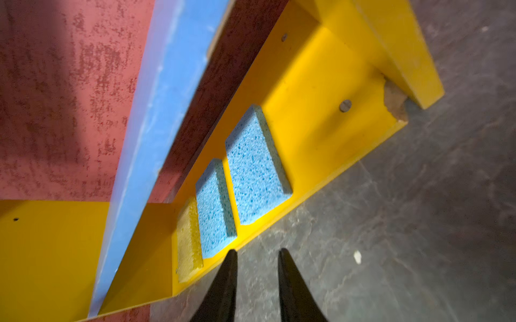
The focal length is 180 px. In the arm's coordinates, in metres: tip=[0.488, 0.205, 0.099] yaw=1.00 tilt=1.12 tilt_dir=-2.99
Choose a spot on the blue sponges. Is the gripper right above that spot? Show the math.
Blue sponges: pixel (257, 164)
Where the gripper would land: (341, 245)
Offset right in the image ≈ -0.071 m
Offset up in the image ≈ 0.071 m
Image right, in the arm's axes = (cos(yaw), sin(yaw)) = (cos(1.00), sin(1.00)) = (0.540, 0.841)
Image up, in the arm's axes = (-sin(yaw), cos(yaw)) = (-0.841, 0.540)
Move = offset right × image right + offset up × image up = -0.071 × (0.540, 0.841) + 0.071 × (-0.841, 0.540) = (-0.098, -0.021) m
Goal = tip + move = (0.488, 0.205) + (-0.098, -0.021) = (0.390, 0.184) m
Length of the move = √((-0.098)² + (-0.021)²) = 0.100 m
Lined up (within 0.02 m)? 0.100 ≥ 0.02, so no
